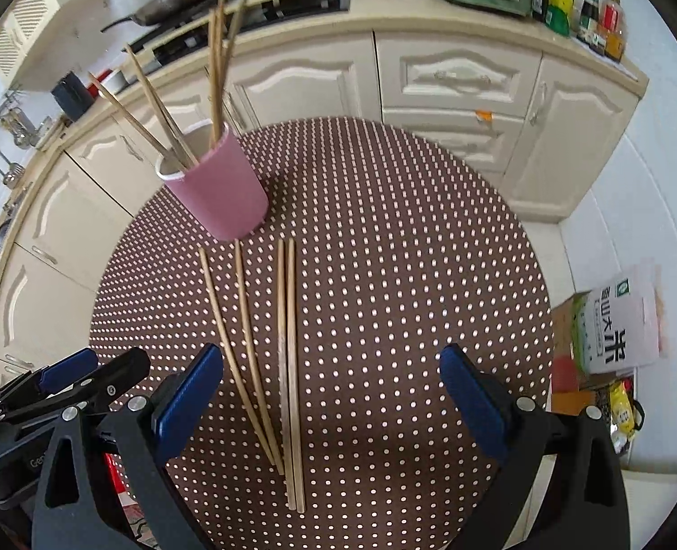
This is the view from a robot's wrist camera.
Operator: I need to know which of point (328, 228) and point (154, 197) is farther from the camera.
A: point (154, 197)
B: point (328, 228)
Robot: A
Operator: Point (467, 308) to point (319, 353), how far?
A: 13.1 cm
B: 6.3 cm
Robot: A
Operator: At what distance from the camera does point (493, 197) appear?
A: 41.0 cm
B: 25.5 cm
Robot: B
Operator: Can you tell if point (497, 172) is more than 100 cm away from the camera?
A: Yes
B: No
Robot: B
